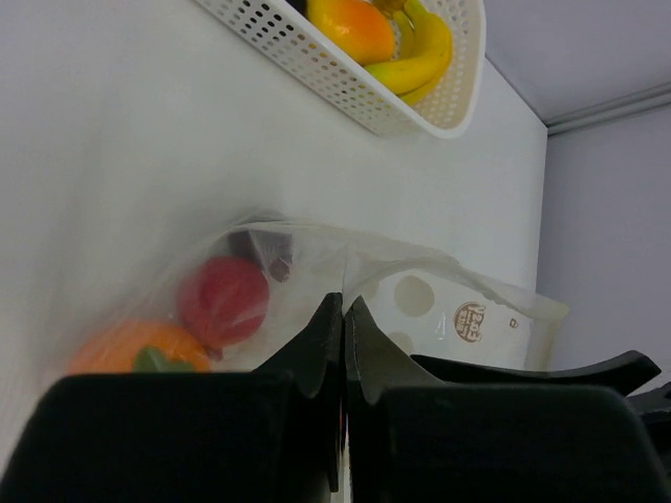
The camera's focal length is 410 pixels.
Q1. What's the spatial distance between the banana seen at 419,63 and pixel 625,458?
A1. 44.4 cm

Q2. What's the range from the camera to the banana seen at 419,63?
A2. 41.7 cm

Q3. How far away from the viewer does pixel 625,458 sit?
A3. 3.0 cm

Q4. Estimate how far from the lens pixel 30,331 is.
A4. 25.4 cm

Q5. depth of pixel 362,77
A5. 34.0 cm

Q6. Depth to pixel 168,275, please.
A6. 31.0 cm

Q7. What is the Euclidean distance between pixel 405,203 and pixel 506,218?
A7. 25.0 cm

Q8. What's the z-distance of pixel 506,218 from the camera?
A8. 65.8 cm

